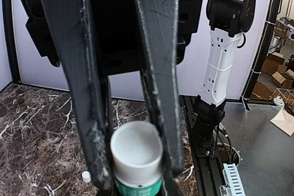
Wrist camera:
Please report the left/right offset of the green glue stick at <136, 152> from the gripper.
0.2 centimeters left, more or less.
